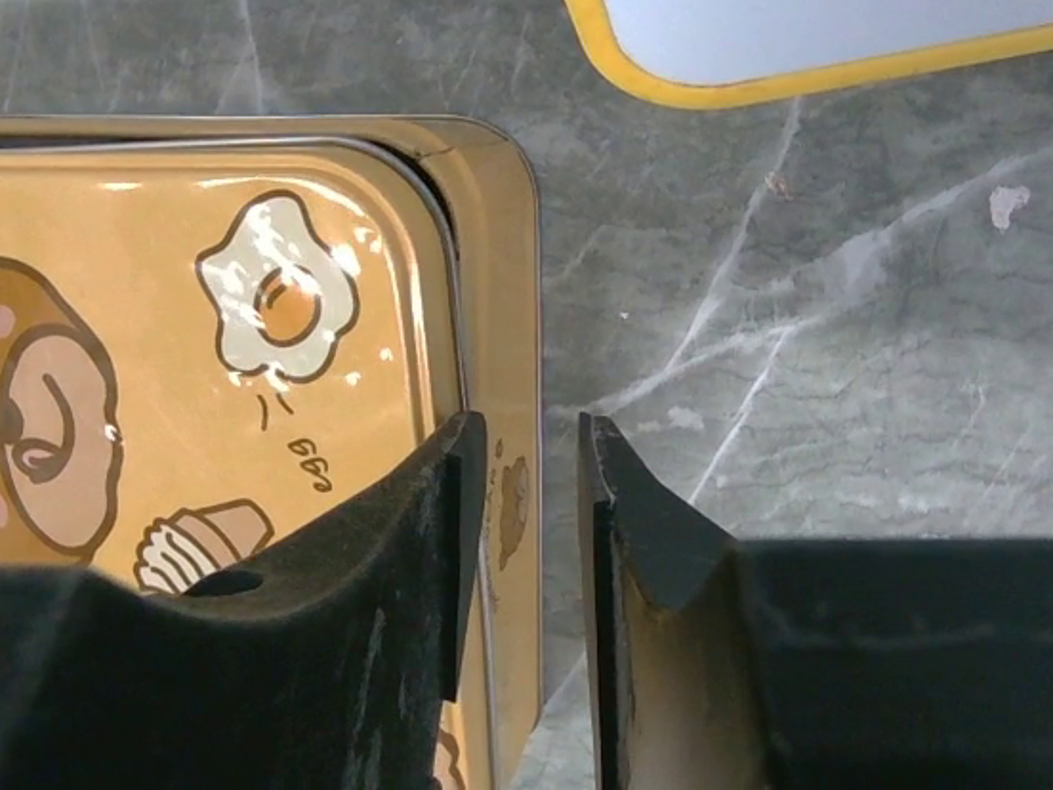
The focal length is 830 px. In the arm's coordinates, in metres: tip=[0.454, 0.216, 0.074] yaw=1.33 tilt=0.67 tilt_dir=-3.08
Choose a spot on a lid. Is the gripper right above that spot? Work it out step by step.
Lid: at (98, 352)
Where the gripper would land: (595, 348)
Offset right in the image ≈ -0.079 m
Offset up in the image ≈ 0.014 m
Image right, in the arm's axes = (cos(yaw), sin(yaw)) = (cos(1.33), sin(1.33)) = (0.238, 0.971)
Image up, in the arm's axes = (-sin(yaw), cos(yaw)) = (-0.971, 0.238)
Move = offset right * image right + offset up * image up = -0.079 * (0.238, 0.971) + 0.014 * (-0.971, 0.238) = (-0.032, -0.073) m
Target = tip + move = (0.454, 0.216) + (-0.032, -0.073) = (0.422, 0.143) m
Length of the move = sqrt((-0.032)^2 + (-0.073)^2) = 0.080 m
Lined up (within 0.02 m)? 0.080 >= 0.02, so no
